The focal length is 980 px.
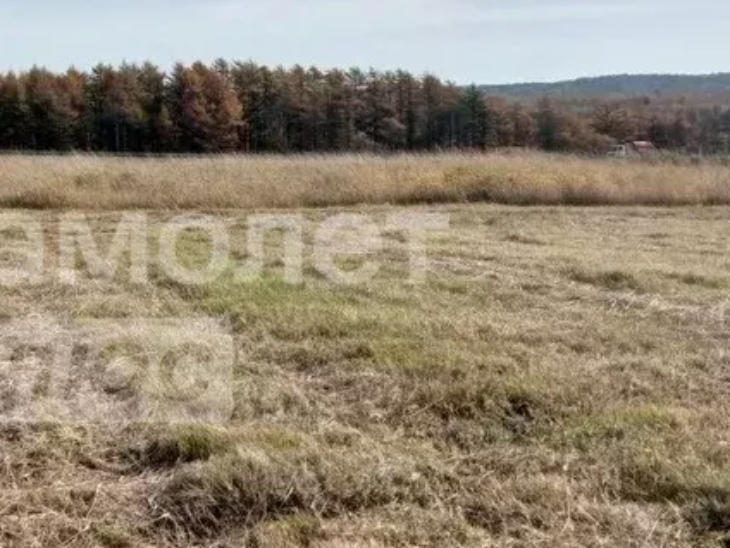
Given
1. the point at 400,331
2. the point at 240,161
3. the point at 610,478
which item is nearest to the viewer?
the point at 610,478

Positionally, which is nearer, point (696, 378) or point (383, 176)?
point (696, 378)

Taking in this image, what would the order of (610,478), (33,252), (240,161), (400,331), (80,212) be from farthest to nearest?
(240,161), (80,212), (33,252), (400,331), (610,478)

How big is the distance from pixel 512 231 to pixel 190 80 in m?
46.6

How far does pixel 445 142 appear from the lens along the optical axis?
6783 centimetres

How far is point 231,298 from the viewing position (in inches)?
335

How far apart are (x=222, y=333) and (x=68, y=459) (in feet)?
9.42

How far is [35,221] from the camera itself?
1638 centimetres

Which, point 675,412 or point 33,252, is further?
point 33,252

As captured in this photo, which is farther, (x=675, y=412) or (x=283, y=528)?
(x=675, y=412)

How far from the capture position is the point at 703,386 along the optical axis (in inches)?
228

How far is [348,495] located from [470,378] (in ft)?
6.06

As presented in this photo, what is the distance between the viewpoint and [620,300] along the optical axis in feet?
29.2

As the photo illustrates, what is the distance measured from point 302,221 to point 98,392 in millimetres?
11716

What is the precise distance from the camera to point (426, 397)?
5.36 m

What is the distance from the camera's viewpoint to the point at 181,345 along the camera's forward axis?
6.63 metres

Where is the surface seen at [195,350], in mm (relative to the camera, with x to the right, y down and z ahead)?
(-1147, 518, 6504)

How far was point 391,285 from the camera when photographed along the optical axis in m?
9.58

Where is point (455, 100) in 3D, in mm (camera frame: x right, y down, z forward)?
(5560, -11386, 68029)

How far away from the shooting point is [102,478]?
4.14 m

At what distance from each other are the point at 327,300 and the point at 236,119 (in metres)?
52.0

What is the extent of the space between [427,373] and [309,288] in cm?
348

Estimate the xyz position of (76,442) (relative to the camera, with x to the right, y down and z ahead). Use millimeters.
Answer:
(-1389, 814, 4540)
